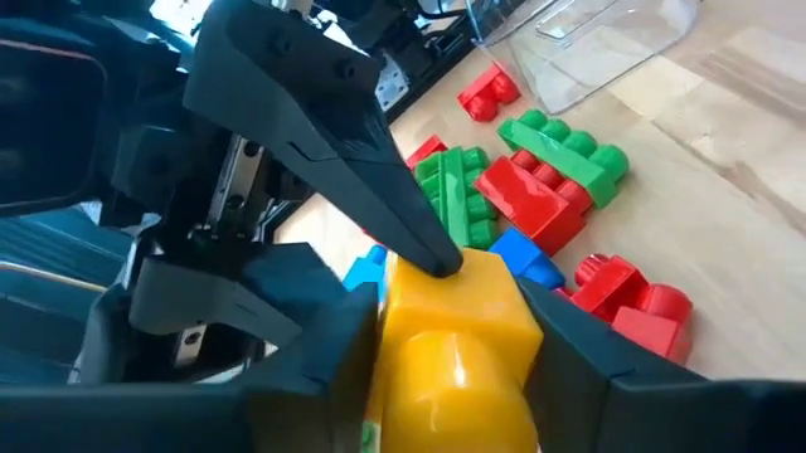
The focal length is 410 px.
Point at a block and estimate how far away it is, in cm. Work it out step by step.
Pixel: (454, 346)
Endpoints: (378, 349), (537, 356)
Apparent size = √((537 - 378)² + (356 - 349)²) = 159 px
True size ≈ 3.2 cm
Distance = focal length × true size / apparent size = 410 × 3.2 / 159 = 8.3 cm
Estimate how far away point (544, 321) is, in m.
0.079
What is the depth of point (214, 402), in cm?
3.6
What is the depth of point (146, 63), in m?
0.121
